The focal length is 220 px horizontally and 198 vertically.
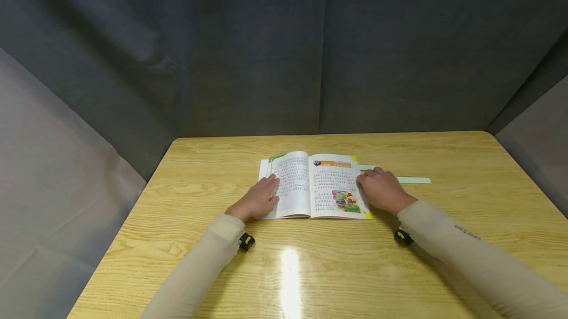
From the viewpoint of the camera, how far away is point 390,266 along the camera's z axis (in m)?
0.41

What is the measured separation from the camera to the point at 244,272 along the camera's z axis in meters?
0.44

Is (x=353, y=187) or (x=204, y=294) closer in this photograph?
(x=204, y=294)

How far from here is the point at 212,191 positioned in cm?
60.1

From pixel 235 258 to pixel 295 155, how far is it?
319mm

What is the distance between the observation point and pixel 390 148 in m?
0.63

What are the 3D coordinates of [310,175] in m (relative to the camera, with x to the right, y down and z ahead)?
(0.089, 0.050, 0.569)

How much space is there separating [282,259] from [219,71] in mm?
500

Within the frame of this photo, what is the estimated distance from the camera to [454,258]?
320 mm

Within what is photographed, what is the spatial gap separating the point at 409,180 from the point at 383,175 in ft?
0.41

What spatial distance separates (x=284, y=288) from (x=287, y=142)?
1.443 ft

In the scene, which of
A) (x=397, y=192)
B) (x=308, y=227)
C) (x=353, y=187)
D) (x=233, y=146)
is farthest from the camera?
(x=233, y=146)

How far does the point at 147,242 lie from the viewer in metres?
0.52

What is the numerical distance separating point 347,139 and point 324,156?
12.8 cm

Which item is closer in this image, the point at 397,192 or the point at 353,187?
the point at 397,192

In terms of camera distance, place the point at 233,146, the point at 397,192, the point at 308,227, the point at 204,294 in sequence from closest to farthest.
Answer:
the point at 204,294
the point at 397,192
the point at 308,227
the point at 233,146

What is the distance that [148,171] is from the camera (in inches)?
26.19

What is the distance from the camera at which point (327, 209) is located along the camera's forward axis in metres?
0.50

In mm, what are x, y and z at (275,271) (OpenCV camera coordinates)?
(-3, 254, 438)

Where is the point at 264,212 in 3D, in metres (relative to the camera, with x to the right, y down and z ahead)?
(-0.027, 0.130, 0.472)

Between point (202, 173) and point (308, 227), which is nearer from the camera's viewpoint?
point (308, 227)

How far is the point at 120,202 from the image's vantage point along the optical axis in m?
0.55

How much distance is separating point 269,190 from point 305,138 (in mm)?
273
